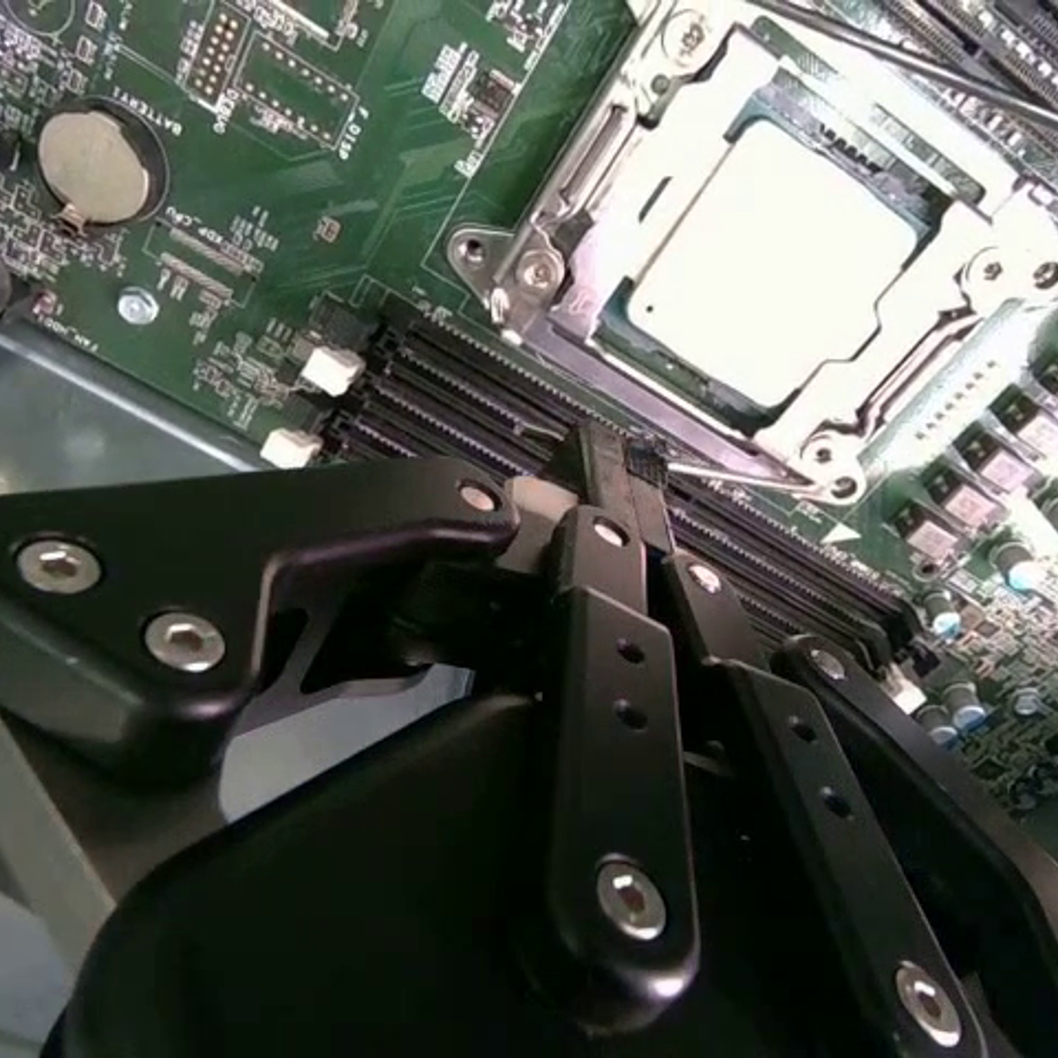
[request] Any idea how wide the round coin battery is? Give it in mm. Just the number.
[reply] 24
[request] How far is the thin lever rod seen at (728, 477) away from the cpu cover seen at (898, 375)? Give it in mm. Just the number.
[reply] 40
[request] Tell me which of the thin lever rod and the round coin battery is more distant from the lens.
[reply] thin lever rod
